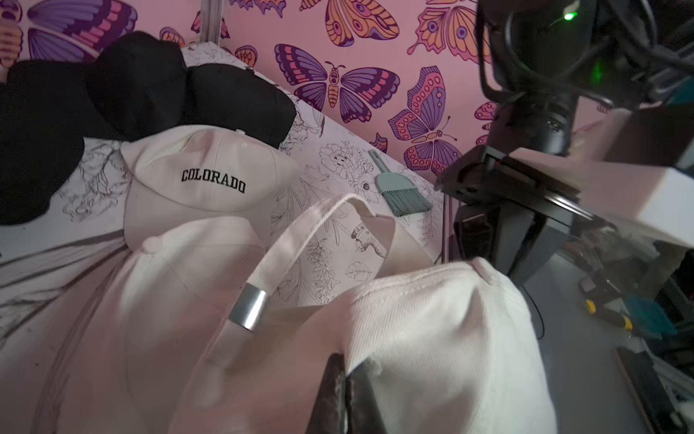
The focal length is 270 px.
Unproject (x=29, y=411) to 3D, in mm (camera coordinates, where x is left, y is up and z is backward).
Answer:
(248, -143, -207)

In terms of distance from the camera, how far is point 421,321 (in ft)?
0.32

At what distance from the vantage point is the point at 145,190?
34.5 cm

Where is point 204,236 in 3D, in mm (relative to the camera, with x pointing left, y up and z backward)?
(129, -17, -242)

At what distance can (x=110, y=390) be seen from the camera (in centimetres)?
17.9

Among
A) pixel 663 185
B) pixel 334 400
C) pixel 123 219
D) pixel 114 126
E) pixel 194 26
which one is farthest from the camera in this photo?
pixel 194 26

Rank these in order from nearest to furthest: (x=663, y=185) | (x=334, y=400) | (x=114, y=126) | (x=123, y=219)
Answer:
(x=334, y=400), (x=663, y=185), (x=123, y=219), (x=114, y=126)

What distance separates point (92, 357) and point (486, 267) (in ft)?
0.83

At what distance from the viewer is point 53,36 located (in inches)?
16.25

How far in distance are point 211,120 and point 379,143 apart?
43.9cm

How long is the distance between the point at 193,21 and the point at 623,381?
119.4 cm

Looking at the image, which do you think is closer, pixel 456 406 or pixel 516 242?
pixel 456 406

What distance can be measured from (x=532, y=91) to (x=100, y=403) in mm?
360

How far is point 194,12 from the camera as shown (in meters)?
0.64

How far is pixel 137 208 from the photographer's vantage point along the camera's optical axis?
33.3 centimetres

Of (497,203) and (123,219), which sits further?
(123,219)

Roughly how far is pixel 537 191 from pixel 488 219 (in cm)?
3.4

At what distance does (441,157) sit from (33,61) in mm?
784

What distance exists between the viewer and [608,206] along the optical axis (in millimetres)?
113

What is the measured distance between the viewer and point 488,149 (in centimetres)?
17.8

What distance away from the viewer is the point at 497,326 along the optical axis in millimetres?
101

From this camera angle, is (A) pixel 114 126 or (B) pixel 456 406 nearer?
(B) pixel 456 406

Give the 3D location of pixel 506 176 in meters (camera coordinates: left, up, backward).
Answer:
(-0.105, 0.025, -0.176)
